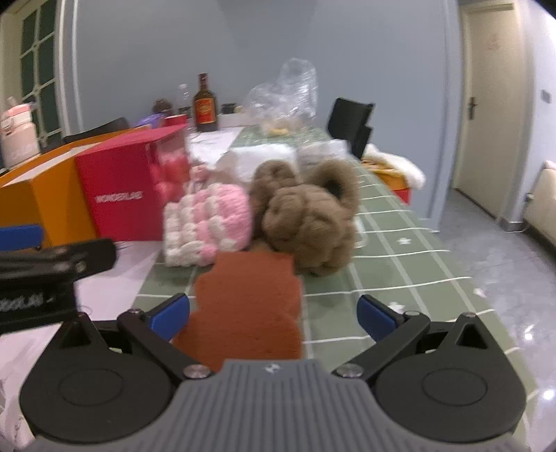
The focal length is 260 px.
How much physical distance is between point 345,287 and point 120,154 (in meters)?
0.259

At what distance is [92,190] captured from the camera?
9.80 inches

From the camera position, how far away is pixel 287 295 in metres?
0.165

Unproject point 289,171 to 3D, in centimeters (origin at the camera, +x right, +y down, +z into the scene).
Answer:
(1.5, -6.4, 25.8)

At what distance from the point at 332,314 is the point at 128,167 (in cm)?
24.3

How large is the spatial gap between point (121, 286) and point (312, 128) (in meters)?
0.880

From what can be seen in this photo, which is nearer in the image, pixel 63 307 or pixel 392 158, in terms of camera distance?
pixel 63 307

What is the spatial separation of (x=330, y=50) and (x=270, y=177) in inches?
43.37

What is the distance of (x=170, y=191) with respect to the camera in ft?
0.902

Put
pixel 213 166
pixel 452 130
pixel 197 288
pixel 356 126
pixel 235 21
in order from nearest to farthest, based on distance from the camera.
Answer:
pixel 197 288 < pixel 213 166 < pixel 356 126 < pixel 235 21 < pixel 452 130

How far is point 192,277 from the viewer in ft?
0.757

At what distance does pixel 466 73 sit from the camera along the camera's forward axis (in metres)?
1.710

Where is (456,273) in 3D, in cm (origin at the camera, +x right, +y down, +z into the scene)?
(18.3, 4.0, 21.4)

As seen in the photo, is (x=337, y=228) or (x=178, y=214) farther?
(x=178, y=214)

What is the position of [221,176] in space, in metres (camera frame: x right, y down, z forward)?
(-0.062, -0.066, 0.288)

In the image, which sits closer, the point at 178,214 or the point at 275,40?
the point at 178,214

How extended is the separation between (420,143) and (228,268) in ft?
4.699

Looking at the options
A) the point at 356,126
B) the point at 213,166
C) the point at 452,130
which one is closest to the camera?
the point at 213,166

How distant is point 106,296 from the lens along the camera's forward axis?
20.6 cm

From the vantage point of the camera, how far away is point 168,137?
10.26 inches

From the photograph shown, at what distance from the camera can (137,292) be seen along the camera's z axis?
212 mm

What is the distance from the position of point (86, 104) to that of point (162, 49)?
0.522 m

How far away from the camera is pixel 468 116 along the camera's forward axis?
6.355 feet
